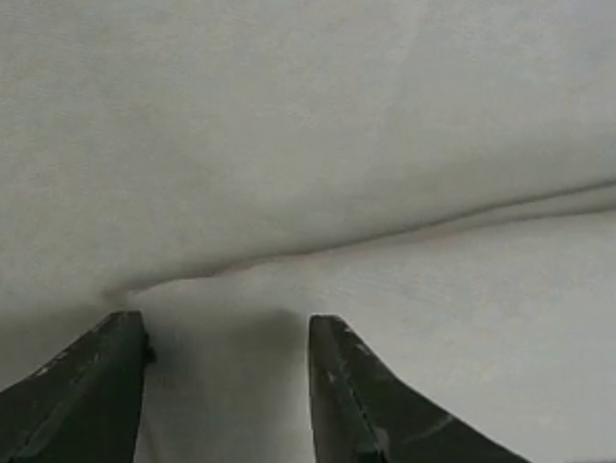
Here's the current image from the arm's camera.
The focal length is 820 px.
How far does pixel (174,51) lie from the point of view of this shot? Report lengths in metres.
0.163 m

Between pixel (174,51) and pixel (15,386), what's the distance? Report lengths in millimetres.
83 mm

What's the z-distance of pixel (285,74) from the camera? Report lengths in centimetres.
17.4 cm

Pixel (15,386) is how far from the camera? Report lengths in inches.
4.0 in

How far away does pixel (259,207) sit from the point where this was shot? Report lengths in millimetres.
170 mm

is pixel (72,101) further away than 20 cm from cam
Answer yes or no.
no

